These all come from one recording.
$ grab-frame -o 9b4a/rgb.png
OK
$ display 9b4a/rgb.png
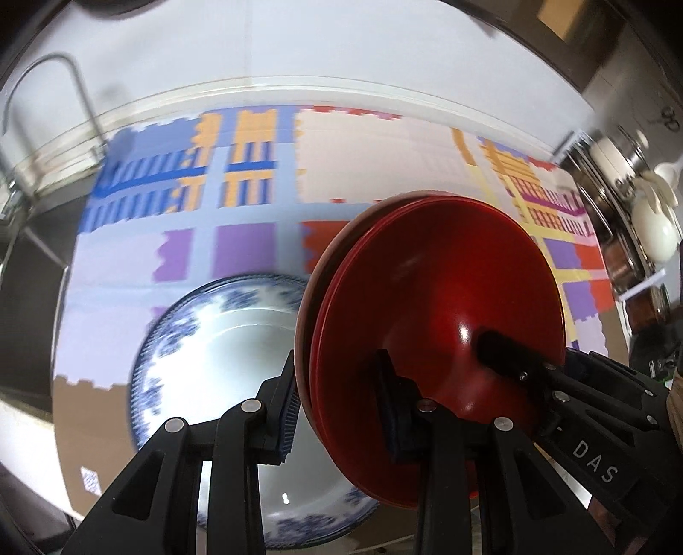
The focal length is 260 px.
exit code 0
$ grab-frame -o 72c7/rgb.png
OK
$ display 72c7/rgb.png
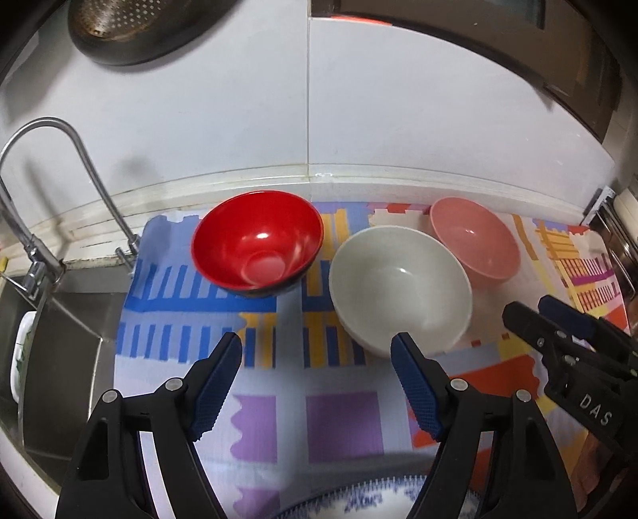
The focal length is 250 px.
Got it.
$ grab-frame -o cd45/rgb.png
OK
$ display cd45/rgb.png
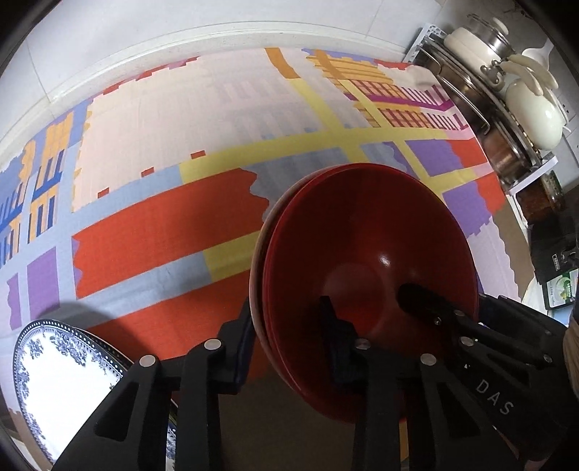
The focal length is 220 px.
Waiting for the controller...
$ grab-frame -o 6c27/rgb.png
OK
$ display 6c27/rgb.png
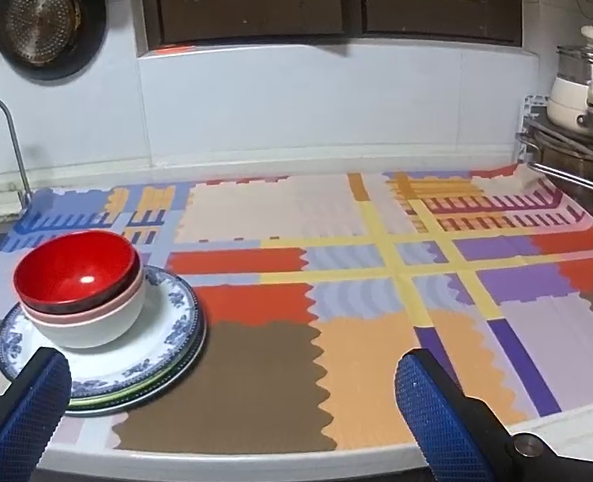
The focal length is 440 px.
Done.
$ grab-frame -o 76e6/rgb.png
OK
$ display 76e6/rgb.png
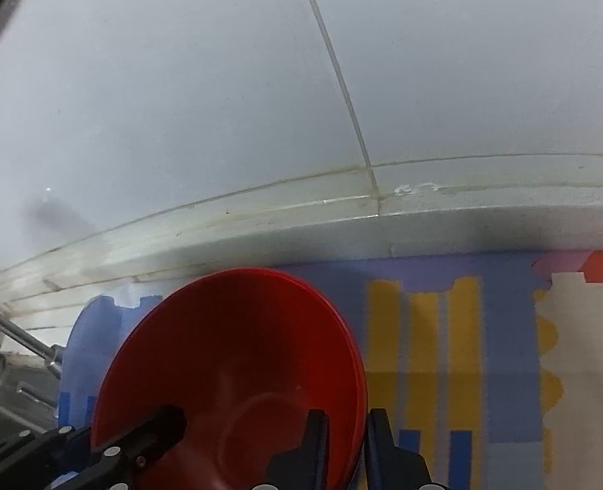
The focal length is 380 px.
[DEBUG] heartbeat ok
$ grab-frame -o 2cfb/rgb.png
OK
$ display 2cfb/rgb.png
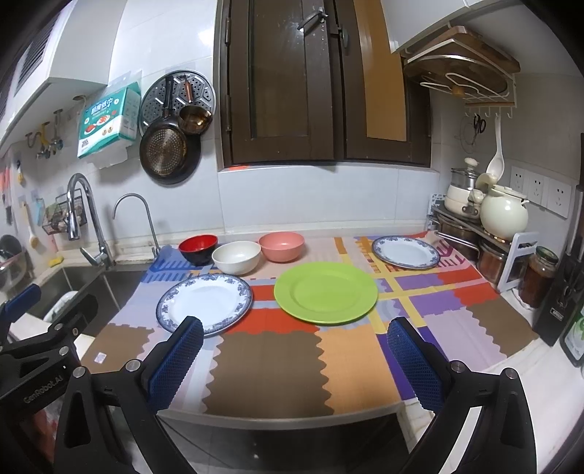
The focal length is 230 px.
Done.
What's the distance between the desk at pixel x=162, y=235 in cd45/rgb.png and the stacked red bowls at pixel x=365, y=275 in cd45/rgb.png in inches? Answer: 5.8
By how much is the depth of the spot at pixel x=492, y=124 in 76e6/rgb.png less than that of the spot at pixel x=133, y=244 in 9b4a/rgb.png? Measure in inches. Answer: 2.8
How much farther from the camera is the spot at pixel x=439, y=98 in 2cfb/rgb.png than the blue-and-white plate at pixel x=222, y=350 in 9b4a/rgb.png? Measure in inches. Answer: 13.7
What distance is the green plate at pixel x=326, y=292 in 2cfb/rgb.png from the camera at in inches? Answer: 18.9
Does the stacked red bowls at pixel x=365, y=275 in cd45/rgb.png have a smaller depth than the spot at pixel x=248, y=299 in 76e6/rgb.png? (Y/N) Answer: Y
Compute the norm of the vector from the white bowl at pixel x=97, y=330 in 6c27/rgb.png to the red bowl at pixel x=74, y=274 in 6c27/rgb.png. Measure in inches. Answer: 3.5
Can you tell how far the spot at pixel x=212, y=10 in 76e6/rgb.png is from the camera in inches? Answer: 5.2
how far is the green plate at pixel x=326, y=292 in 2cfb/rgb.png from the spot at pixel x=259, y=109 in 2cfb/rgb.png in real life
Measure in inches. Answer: 23.4
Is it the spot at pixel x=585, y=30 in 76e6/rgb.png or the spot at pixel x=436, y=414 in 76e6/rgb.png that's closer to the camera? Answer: spot at pixel x=585, y=30 in 76e6/rgb.png
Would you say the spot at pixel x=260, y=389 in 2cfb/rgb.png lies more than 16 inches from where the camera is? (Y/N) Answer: N
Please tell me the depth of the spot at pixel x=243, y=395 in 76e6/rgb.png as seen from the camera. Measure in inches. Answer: 6.7
